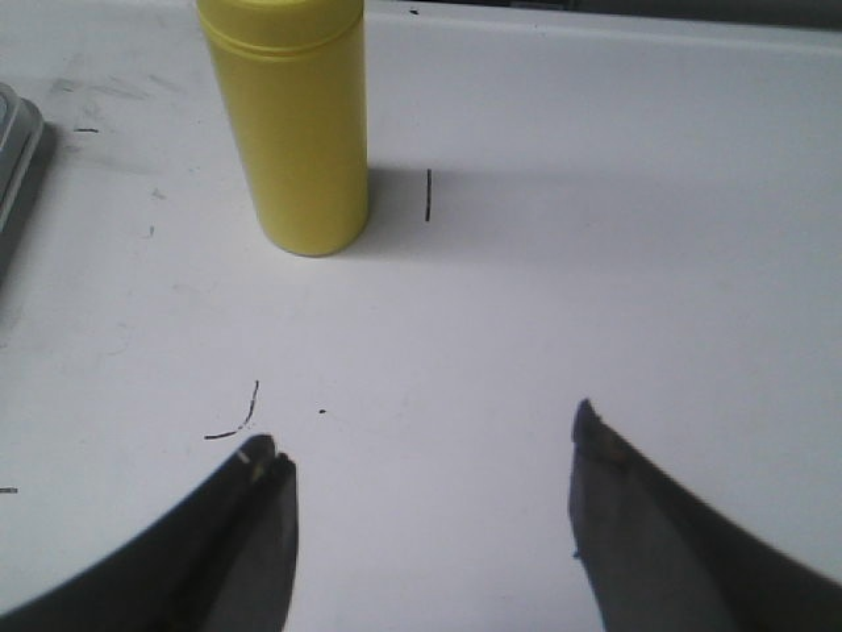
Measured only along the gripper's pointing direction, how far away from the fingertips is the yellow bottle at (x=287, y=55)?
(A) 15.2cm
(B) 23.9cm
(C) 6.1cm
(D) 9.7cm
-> (A) 15.2cm
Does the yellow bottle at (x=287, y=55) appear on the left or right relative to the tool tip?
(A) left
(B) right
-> (A) left
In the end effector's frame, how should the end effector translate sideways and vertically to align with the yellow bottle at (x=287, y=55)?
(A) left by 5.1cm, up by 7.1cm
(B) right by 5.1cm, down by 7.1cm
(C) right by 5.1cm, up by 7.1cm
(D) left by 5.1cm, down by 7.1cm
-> (A) left by 5.1cm, up by 7.1cm
